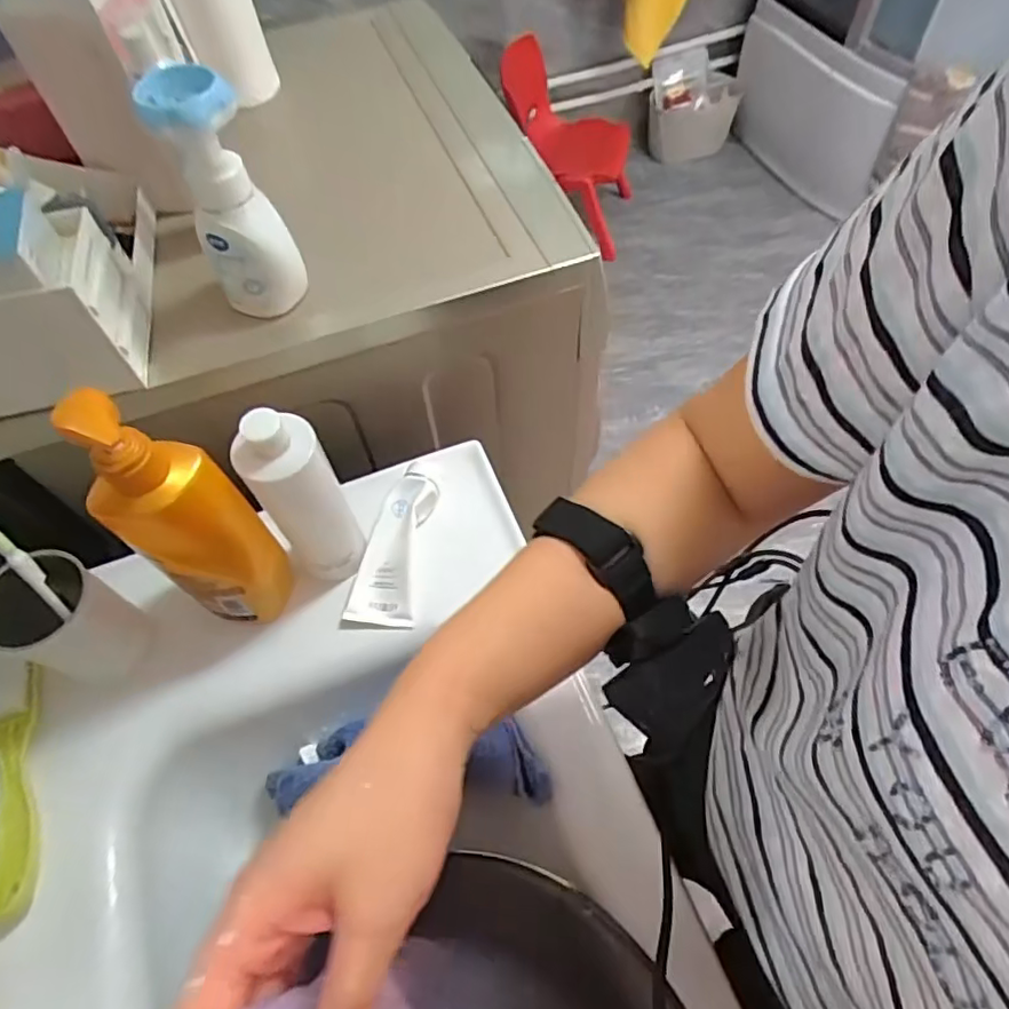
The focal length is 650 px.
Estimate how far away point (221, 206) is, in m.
0.480
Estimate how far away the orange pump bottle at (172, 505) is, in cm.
46.4
